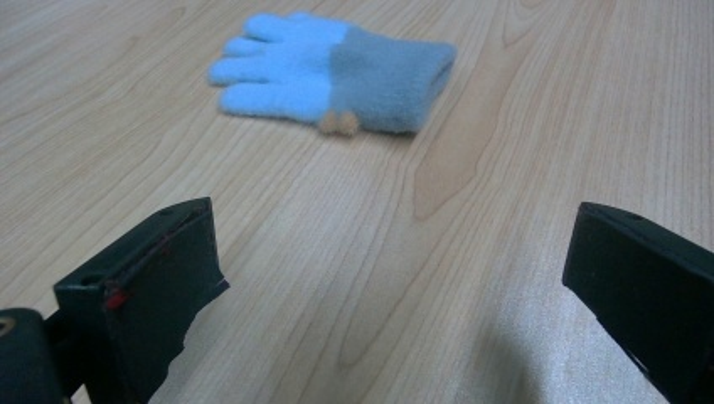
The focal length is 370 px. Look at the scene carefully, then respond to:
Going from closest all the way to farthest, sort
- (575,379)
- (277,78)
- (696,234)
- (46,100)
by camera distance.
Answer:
1. (575,379)
2. (696,234)
3. (277,78)
4. (46,100)

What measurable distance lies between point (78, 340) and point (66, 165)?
153 mm

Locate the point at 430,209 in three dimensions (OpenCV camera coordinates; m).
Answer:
(0.028, 0.003, 0.142)

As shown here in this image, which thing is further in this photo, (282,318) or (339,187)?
(339,187)

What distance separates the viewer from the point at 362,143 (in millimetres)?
166

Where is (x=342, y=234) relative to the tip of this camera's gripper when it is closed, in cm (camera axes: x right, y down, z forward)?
(-1.5, 0.5, 2.4)

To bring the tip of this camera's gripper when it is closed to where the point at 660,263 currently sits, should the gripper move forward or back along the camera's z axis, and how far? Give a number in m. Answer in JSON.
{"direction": "back", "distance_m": 0.049}

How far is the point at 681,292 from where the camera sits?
6.1 cm

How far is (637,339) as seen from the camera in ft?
0.233

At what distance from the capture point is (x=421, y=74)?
0.538 feet

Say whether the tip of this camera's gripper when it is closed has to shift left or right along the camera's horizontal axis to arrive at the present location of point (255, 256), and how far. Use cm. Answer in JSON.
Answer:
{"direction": "left", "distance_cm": 4.7}

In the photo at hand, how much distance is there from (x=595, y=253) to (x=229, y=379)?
0.105 m

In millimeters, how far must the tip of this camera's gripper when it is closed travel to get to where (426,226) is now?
29

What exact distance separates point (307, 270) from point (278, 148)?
2.53 inches

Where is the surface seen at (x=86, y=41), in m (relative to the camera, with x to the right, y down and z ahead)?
(-0.183, -0.109, 0.245)

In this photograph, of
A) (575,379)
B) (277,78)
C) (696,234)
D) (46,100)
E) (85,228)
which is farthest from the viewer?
(46,100)

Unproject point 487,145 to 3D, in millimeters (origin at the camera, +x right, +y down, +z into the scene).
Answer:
(57, -25, 160)

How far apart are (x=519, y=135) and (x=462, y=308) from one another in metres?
0.087

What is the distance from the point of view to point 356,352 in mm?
112

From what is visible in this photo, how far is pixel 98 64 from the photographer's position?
0.740 ft

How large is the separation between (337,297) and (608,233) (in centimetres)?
8.0

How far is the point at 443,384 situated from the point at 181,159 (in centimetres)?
14.4

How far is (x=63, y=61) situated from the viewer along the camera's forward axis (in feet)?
0.760

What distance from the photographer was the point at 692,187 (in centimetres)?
13.9

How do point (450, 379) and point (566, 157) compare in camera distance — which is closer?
point (450, 379)

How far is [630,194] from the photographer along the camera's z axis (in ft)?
0.457

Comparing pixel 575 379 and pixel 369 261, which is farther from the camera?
pixel 369 261
